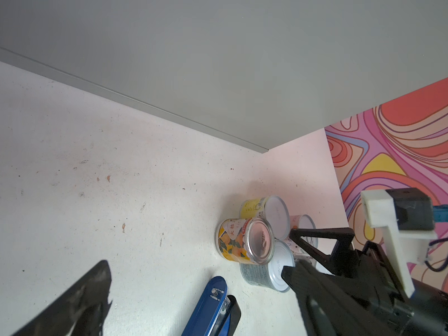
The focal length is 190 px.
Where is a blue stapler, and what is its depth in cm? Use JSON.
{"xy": [214, 319], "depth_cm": 24.9}
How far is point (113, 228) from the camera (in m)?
0.24
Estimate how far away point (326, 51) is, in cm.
20.6
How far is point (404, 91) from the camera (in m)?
0.27
